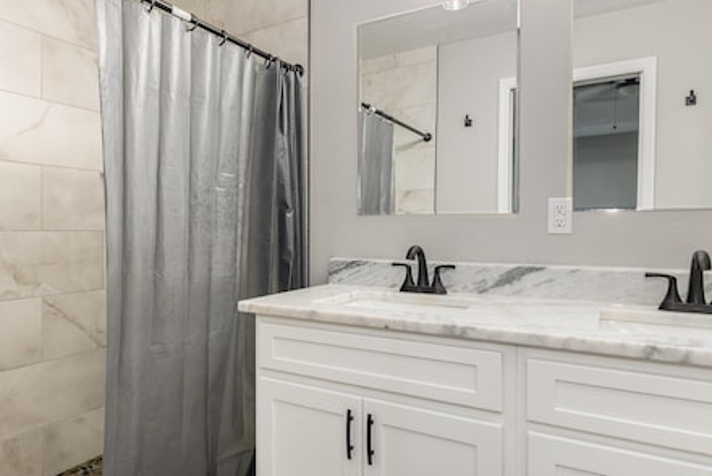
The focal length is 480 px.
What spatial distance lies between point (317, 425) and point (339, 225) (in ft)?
2.82

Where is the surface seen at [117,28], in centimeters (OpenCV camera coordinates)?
(-69, -61, 135)

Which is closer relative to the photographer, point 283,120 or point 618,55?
point 618,55

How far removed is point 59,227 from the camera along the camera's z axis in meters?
2.15

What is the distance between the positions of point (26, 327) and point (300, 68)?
1.61m

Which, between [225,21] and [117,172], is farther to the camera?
[225,21]

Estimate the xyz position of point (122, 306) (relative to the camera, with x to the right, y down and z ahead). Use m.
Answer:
(-0.70, 0.20, 1.43)

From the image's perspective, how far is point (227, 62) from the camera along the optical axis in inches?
69.2

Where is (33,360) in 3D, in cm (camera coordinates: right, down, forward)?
(-140, 53, 205)

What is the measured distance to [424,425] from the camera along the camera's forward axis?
1265mm

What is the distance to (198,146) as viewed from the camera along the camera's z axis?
5.38ft

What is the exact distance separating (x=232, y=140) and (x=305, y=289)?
25.4 inches

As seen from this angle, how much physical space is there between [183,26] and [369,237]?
1021mm

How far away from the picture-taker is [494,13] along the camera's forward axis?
67.6 inches

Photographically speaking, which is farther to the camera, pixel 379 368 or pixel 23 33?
pixel 23 33

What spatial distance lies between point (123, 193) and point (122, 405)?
0.64 metres

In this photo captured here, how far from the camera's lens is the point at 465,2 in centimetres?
177

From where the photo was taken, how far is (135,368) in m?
1.46

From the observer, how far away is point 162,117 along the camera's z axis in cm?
150

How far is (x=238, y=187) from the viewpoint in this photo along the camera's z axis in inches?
71.4

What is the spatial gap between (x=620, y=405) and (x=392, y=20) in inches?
60.2

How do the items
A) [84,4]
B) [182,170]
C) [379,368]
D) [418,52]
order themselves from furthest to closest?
1. [84,4]
2. [418,52]
3. [182,170]
4. [379,368]

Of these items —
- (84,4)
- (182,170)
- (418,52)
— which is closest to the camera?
(182,170)
